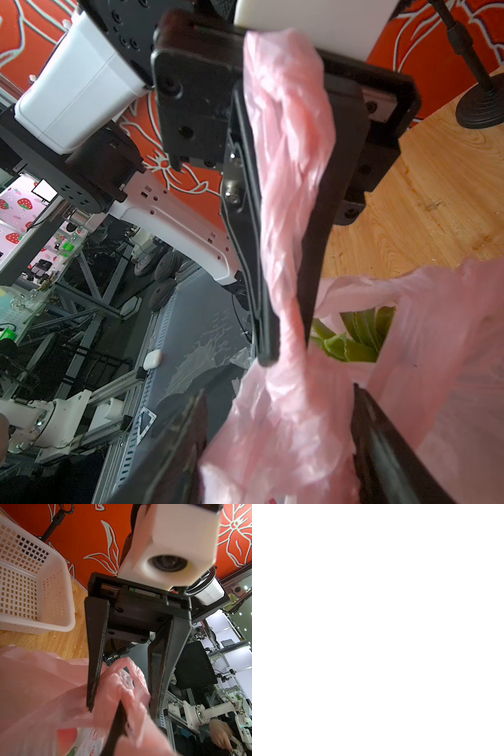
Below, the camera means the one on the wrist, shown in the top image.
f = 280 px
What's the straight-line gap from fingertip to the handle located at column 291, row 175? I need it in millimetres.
About 71 millimetres straight-line.
